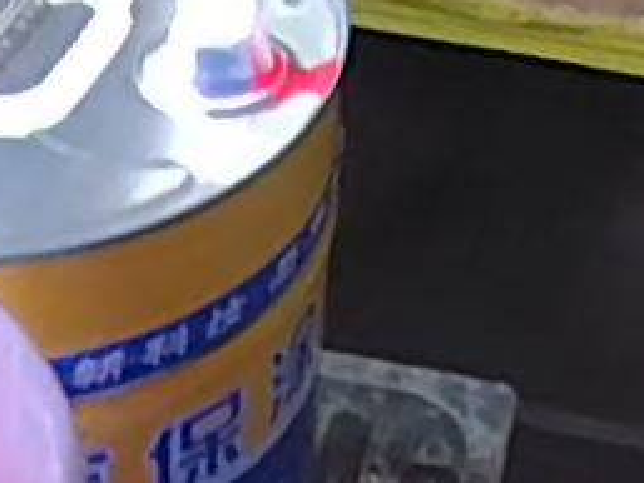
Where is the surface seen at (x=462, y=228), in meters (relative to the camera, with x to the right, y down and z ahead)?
(0.179, -0.016, 2.091)

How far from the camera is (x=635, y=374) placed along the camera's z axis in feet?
6.92

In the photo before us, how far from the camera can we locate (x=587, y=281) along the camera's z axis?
209.3cm

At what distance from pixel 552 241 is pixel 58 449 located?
1865 mm

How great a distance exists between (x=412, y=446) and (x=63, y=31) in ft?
1.18

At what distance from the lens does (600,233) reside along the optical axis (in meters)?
2.08

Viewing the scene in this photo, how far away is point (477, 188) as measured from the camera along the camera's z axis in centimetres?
208.0

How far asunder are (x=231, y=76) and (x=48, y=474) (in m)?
0.33

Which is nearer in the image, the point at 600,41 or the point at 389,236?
the point at 600,41

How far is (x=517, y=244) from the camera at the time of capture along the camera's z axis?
82.36 inches

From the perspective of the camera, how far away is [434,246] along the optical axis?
2.10m

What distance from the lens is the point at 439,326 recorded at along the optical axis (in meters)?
2.10

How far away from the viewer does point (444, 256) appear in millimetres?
2098

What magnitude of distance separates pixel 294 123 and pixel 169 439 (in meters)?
0.12

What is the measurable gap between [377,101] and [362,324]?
11.13 inches

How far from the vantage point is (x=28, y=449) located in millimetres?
244

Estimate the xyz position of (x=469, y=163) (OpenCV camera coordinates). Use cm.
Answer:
(18.7, -9.8, 207.4)

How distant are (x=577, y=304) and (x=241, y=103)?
1579 mm

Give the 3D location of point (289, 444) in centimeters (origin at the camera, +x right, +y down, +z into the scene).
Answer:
(-1.3, 8.0, 65.3)
